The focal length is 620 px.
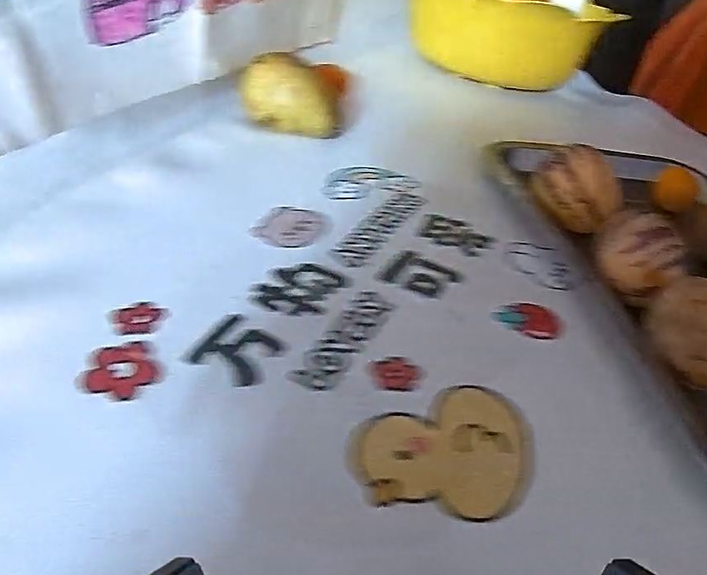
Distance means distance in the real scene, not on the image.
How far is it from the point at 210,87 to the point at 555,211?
0.789ft

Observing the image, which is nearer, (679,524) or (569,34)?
(679,524)

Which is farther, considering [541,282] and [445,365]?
[541,282]

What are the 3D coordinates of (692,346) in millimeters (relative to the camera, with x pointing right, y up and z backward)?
(140, -19, -229)

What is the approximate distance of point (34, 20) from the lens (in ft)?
0.849

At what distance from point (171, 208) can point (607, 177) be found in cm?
23.6

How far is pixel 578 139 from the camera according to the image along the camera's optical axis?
48.4 cm

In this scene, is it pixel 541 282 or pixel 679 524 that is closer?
pixel 679 524

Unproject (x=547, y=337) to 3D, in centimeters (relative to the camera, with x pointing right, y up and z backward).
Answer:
(8.7, -2.1, -26.8)

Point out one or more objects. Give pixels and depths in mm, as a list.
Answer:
- loose pear (291, 93): 384 mm
- yellow bowl (497, 33): 491 mm

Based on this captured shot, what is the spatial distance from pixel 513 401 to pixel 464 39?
0.384 meters

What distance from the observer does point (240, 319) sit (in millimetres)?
252

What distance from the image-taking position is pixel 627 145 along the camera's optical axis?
1.631 feet

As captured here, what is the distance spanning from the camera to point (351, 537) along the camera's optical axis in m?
0.176

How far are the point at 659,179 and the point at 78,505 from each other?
0.402 metres

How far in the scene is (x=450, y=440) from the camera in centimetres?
21.3

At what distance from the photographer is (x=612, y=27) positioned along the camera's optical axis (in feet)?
2.630

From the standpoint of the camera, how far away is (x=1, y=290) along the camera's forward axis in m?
0.250
